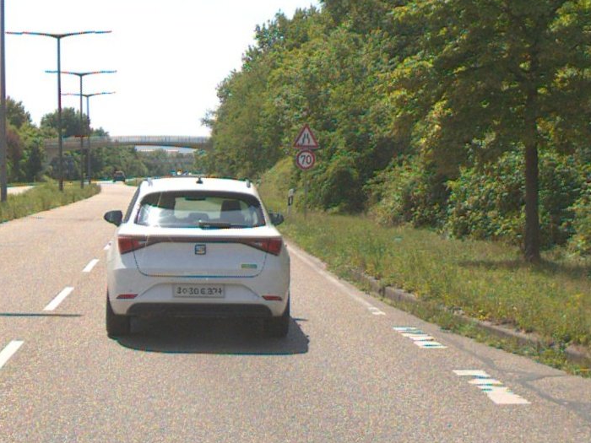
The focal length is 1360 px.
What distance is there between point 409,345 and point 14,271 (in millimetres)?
10160

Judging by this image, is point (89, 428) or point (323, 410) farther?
point (323, 410)

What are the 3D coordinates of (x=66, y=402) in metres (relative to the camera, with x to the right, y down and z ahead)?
(-1.56, 1.17, 9.22)

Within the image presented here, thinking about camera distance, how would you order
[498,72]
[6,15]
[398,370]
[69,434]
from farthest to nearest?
[6,15], [498,72], [398,370], [69,434]

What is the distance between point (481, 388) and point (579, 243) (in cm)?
1695

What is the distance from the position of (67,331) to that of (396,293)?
5201 mm

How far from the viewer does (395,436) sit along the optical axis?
8216 mm

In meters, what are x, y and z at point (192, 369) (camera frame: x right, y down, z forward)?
(-0.81, 1.11, 10.76)

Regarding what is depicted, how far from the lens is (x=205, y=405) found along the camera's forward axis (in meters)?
9.07

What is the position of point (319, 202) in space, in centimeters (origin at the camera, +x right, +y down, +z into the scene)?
(85, -67, 4887)

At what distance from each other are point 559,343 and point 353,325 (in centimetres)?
280

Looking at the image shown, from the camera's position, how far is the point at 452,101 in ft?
70.6

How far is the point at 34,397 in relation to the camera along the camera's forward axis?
30.3 ft

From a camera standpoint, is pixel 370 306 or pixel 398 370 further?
pixel 370 306

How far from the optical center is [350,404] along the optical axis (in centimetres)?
933

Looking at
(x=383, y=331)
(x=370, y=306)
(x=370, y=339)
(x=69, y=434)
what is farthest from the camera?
(x=370, y=306)

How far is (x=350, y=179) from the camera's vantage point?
4940 cm

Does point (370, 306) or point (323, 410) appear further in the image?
point (370, 306)

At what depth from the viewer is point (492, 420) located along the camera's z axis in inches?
348

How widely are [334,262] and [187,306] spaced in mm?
11947

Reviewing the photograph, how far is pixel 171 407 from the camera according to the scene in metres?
9.06

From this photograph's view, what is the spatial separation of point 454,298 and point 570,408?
18.3ft

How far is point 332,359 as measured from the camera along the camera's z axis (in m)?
11.6
